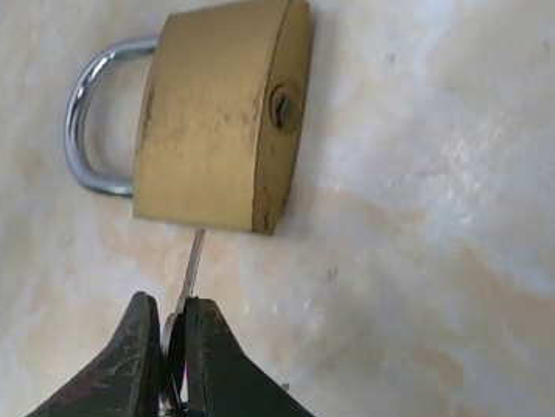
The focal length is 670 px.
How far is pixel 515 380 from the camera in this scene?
0.489 ft

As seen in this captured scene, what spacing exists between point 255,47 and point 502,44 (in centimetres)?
6.2

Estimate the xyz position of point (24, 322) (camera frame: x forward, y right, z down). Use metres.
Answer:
(0.258, -0.101, 0.046)

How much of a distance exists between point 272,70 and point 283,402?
0.110 meters

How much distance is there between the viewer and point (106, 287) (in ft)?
0.761

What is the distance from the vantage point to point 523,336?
0.490 ft

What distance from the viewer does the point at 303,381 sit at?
17.9 centimetres

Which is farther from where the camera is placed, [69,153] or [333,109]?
[69,153]

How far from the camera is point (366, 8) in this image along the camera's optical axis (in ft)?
0.608

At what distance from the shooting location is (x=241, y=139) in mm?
180

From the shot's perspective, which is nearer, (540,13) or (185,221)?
(540,13)

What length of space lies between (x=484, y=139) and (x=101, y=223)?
0.449ft

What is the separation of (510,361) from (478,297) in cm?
1.5

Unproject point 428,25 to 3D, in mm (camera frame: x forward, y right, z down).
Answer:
(173, 37, -46)

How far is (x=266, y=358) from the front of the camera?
18.7 centimetres

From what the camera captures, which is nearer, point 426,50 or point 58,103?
point 426,50

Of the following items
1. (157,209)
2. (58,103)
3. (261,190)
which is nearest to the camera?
(261,190)

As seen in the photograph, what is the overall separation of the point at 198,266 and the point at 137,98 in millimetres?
69

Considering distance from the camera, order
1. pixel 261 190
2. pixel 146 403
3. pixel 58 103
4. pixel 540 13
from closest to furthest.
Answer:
1. pixel 146 403
2. pixel 540 13
3. pixel 261 190
4. pixel 58 103

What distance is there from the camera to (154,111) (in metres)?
0.203

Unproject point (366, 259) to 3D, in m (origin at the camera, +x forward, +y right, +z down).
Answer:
(0.174, 0.022, 0.013)

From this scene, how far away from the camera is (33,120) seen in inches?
10.80

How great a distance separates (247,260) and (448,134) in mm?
66
